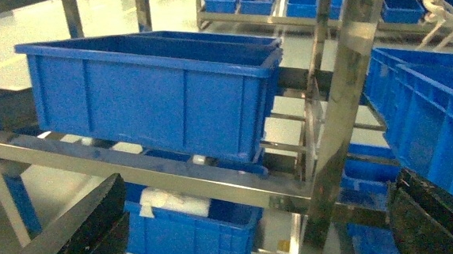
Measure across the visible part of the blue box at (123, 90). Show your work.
True size ≈ 45.2 cm
Endpoints: (31, 81), (266, 105)
Size in the image = √((266 − 31)² + (105 − 81)²) = 236 px
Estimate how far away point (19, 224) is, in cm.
73.7
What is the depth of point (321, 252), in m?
0.541
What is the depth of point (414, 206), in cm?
8.4
